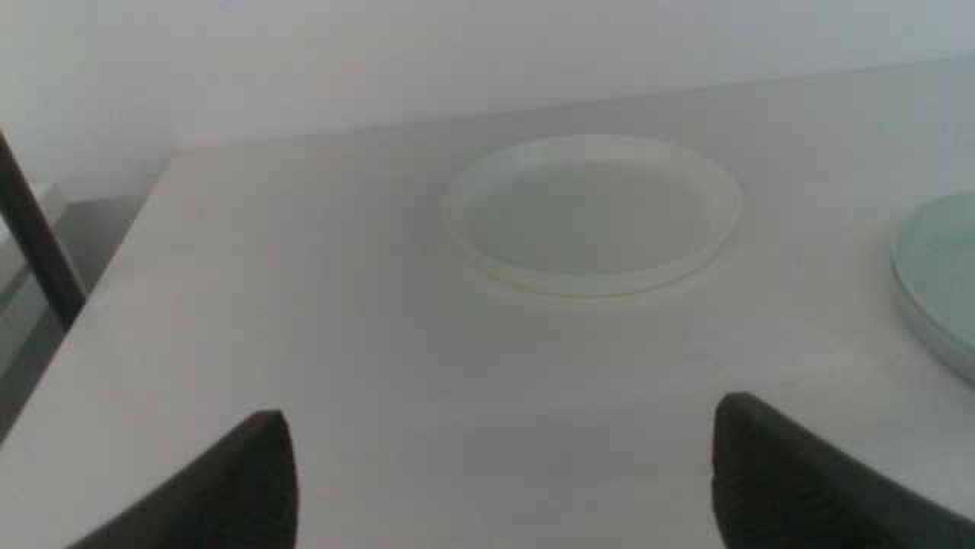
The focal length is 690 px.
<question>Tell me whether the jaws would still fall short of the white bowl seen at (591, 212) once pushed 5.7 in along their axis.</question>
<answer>Yes</answer>
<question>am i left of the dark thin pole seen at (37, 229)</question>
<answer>No</answer>
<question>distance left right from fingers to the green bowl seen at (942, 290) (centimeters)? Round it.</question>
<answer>Right by 23 cm</answer>
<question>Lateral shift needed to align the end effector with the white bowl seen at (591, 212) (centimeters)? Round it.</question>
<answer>Right by 7 cm</answer>
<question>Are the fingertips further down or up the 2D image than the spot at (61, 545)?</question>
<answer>Up</answer>
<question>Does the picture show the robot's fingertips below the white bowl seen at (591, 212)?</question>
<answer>Yes</answer>
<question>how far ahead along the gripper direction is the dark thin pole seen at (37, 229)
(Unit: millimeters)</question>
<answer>289 mm</answer>
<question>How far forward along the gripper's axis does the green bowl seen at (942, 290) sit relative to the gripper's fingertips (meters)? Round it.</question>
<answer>0.22 m</answer>
